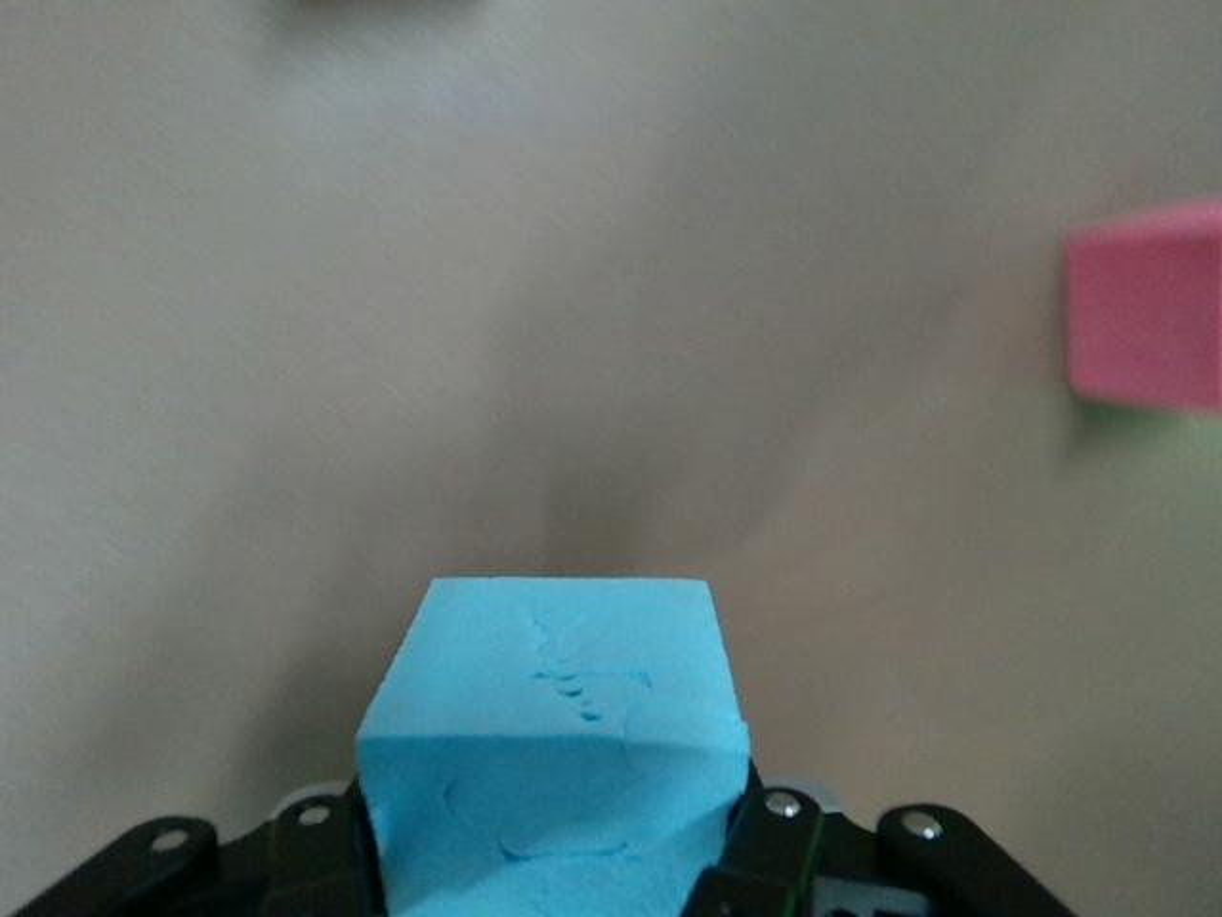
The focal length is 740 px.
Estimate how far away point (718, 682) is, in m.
0.129
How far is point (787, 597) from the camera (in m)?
0.276
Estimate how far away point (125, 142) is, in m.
0.193
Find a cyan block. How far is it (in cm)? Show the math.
Pixel: (554, 749)
Edge pixels: (358, 747), (747, 747)
Size in pixels = 747 - 358 = 389 px
True size ≈ 6.0 cm
Depth = focal length * true size / size in pixels = 740 * 6.0 / 389 = 11.4 cm
